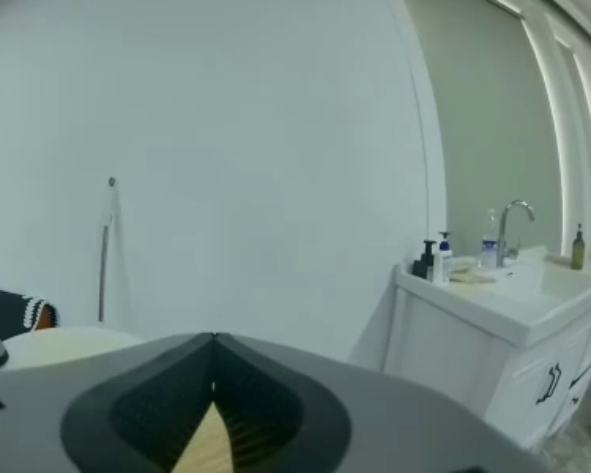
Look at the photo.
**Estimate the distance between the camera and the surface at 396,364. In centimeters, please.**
84.0

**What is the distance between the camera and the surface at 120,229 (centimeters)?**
66.1

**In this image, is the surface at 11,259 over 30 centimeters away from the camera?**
Yes.

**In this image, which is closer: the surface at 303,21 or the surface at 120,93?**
surface at 120,93

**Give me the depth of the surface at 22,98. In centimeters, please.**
48.9

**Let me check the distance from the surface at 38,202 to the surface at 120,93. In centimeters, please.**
55.6

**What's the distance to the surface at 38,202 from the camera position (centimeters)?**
57.0

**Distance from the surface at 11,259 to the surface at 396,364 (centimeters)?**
162.5

